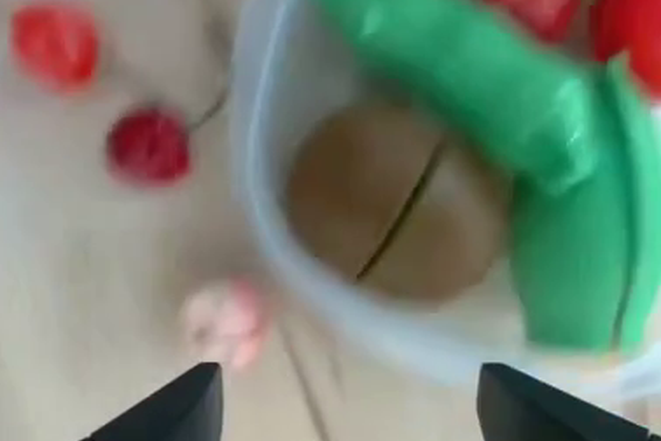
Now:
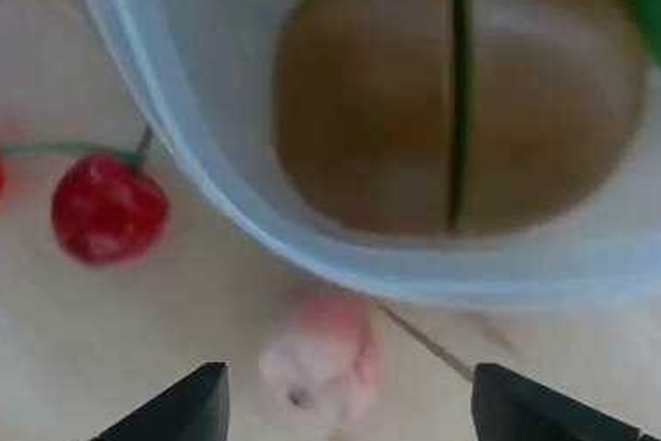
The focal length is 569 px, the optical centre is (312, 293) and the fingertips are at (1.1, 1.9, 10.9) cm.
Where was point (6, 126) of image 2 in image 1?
[105, 45]
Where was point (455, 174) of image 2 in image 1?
[381, 248]
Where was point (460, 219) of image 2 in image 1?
[368, 274]
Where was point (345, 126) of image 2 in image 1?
[334, 194]
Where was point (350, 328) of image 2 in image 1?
[257, 311]
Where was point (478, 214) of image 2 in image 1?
[379, 277]
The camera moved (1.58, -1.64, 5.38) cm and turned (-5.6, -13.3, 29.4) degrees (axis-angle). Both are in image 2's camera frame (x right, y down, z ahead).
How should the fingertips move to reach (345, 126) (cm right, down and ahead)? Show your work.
In image 1: (334, 194)
Lens distortion: small
Without the rotation = (334, 194) rotated by (5.6, 13.3, -29.4) degrees = (396, 102)
Disparity in x = 396 − 345 = 51 px
Pixels from centre = 396 − 312 = 84 px
Depth = (focal length × move right − pixels from centre × move ahead) / disparity = (569 × 1.58 − 84 × 5.38) / 51 = (899.02 − 451.92) / 51 = 447.1 / 51 = 8.8 cm
Right of the camera = (x − centre x) × depth / focal length = (345 − 312) × 8.8 / 569 = 0.5 cm
Down from the camera = (y − centre y) × depth / focal length = (126 − 293) × 8.8 / 569 = -2.6 cm
From the fingertips = (right, down, depth) − fingertips = (0.5, -2.6, 8.8) − (1.1, 1.9, 10.9) = (-0.6, -4.5, -2.1) cm
If I closed now, would that point be between the fingertips? no
